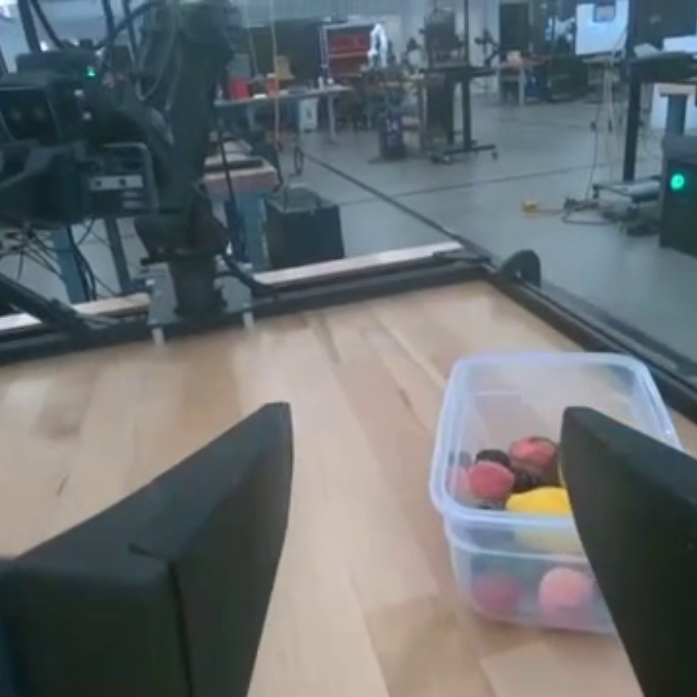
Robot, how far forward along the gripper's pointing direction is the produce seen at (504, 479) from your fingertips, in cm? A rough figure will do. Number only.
24
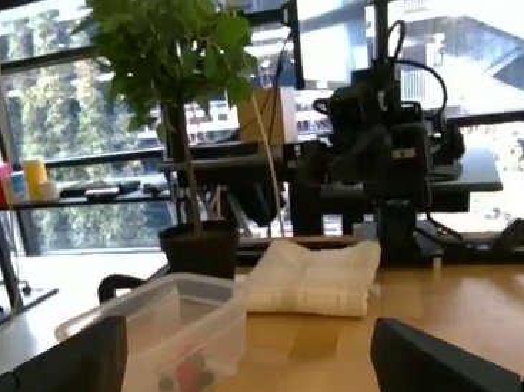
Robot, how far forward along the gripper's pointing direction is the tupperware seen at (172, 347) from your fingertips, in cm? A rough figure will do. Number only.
23
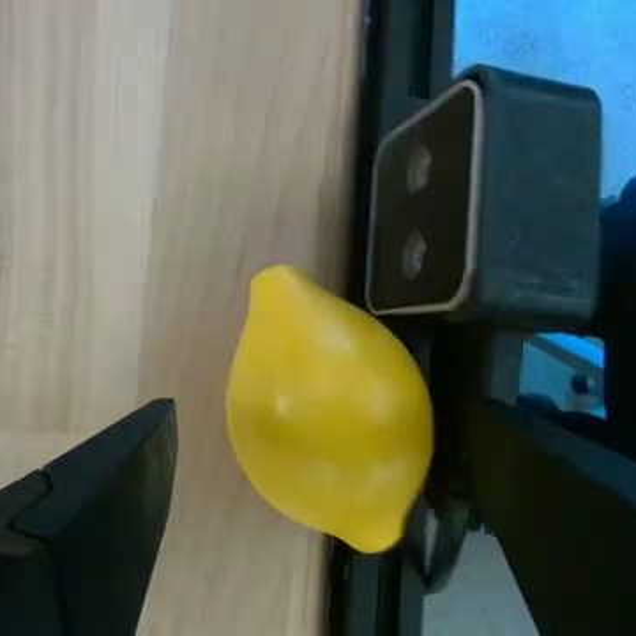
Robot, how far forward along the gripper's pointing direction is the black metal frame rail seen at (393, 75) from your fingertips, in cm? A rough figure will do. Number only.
7
